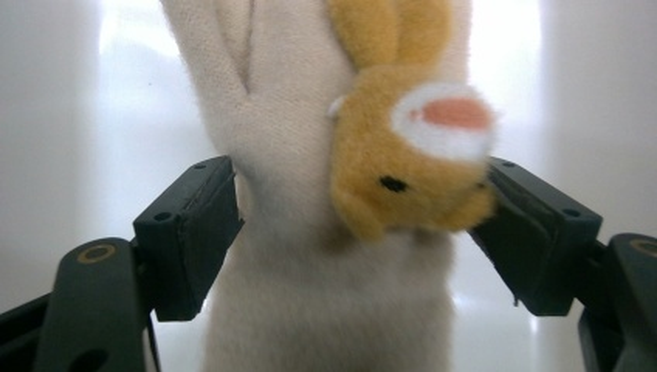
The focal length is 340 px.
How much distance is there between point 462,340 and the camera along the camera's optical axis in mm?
146

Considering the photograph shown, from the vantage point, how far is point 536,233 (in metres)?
0.073

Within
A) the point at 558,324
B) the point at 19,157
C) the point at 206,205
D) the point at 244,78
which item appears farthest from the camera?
the point at 558,324

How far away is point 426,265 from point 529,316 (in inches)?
3.85

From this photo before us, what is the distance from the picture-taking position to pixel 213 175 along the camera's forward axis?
86 millimetres

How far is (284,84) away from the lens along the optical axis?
0.093 metres

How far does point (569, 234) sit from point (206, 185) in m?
0.081

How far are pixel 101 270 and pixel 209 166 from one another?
3.8 centimetres

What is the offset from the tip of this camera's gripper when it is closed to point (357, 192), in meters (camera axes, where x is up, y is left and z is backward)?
(0.000, 0.003, 0.029)

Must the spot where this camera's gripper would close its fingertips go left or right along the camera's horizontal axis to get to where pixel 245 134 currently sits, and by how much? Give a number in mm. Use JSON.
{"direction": "left", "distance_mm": 33}

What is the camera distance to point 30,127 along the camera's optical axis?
0.399 ft

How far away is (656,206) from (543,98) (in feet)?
0.249

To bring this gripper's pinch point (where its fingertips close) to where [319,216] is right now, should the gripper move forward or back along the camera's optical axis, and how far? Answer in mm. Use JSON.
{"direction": "back", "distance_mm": 24}

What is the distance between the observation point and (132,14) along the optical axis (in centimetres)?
12.7

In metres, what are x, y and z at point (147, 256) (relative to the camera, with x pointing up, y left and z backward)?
(-0.014, 0.037, -0.069)

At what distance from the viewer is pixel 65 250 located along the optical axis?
123mm

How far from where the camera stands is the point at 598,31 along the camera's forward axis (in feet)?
0.509

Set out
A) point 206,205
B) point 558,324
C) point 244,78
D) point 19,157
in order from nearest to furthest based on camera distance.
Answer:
1. point 206,205
2. point 244,78
3. point 19,157
4. point 558,324

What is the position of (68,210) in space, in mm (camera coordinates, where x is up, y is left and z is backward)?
(-9, 96, -123)

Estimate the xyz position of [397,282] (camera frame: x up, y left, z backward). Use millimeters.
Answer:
(-24, -17, -85)

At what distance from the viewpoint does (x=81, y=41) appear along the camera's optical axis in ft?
0.409

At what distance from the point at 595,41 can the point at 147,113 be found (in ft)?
0.653

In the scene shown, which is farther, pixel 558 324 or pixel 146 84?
pixel 558 324

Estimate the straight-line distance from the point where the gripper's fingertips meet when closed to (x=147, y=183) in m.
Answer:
0.080

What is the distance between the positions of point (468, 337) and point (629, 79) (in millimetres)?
141

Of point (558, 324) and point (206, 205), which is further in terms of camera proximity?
point (558, 324)
